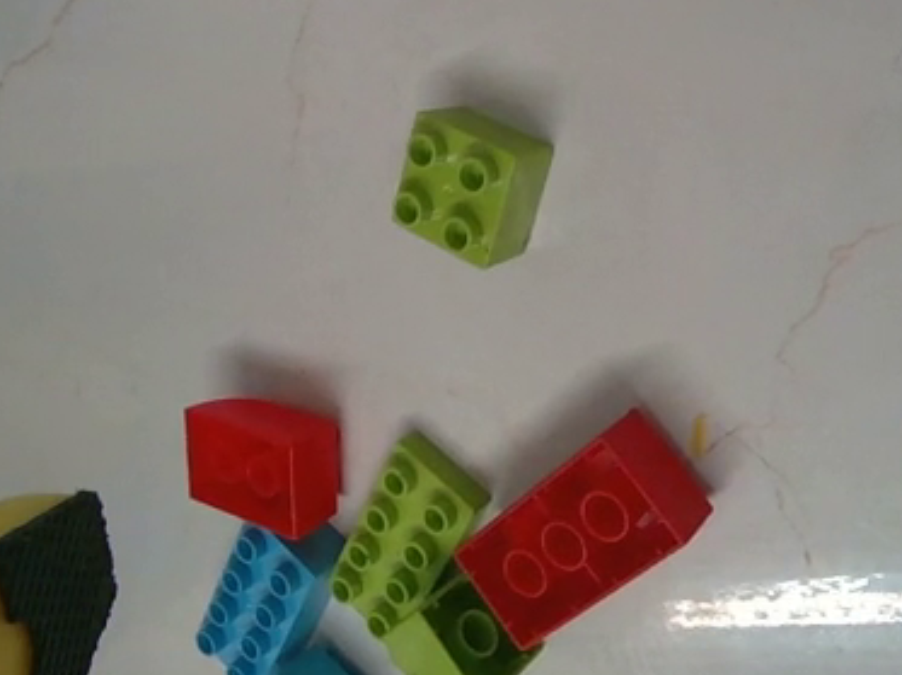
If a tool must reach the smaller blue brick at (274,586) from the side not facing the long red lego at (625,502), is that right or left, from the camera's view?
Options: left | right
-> left
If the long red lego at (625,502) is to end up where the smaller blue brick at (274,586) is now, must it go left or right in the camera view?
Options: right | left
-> left
